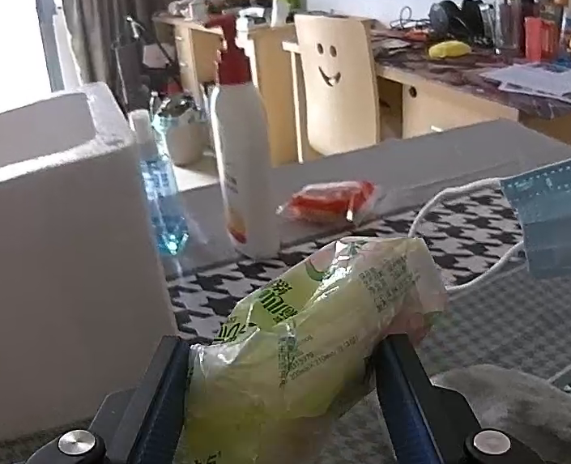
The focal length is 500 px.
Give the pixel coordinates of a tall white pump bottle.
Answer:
(251, 173)

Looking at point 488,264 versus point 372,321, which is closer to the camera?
point 372,321

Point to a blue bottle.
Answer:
(162, 206)

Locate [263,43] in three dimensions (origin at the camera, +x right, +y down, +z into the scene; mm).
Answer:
(-81, -704, 1775)

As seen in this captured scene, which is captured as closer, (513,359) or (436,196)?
(513,359)

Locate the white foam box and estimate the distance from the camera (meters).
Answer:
[12, 238], 0.208 meters

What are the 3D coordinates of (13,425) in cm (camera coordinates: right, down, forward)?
(-16.3, 11.8, 25.3)

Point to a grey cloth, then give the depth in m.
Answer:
[530, 416], 0.219 m

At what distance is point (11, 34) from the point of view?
310.9 cm

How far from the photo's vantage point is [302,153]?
1652 millimetres

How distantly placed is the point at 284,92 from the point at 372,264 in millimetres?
1867

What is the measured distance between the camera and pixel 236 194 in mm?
395

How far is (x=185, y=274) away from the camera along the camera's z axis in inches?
16.15

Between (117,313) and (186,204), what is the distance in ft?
0.921

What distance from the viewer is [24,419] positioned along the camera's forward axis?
25.4 cm

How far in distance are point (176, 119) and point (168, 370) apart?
2542 millimetres

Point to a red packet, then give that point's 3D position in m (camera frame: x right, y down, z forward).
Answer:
(332, 199), at (0.043, -0.030, 0.457)

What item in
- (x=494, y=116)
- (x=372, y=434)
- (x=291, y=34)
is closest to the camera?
(x=372, y=434)

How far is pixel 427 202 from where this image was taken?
0.488 metres

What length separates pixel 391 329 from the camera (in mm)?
120

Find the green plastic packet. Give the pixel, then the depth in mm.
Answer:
(304, 368), 105 mm

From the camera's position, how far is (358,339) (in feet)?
0.371

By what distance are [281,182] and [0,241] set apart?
37.2cm
